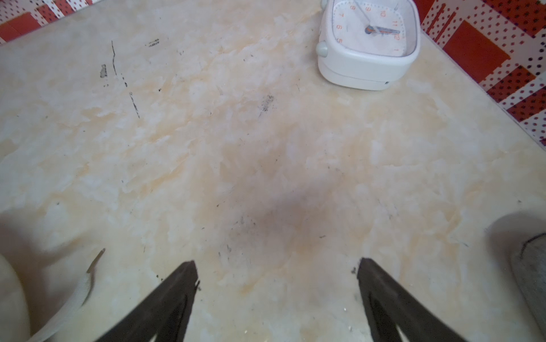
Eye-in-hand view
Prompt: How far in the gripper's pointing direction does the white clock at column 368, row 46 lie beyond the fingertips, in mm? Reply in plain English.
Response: Looking down the gripper's axis, the fingertips are behind the white clock at column 368, row 46 by 138 millimetres.

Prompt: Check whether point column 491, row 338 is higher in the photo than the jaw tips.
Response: No.

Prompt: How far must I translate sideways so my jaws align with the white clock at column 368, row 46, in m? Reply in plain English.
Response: The lateral shift required before the jaws line up with the white clock at column 368, row 46 is 0.083 metres right.

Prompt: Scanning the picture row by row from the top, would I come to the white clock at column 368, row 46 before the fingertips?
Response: Yes.

